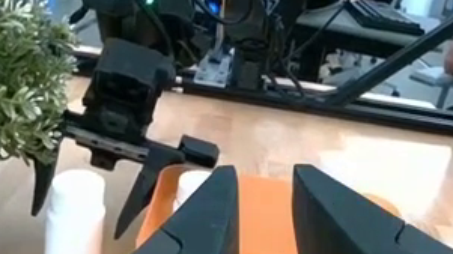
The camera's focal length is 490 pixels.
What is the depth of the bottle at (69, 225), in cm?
32.1
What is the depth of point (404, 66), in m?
0.740
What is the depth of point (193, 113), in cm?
68.0
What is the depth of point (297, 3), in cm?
117.4
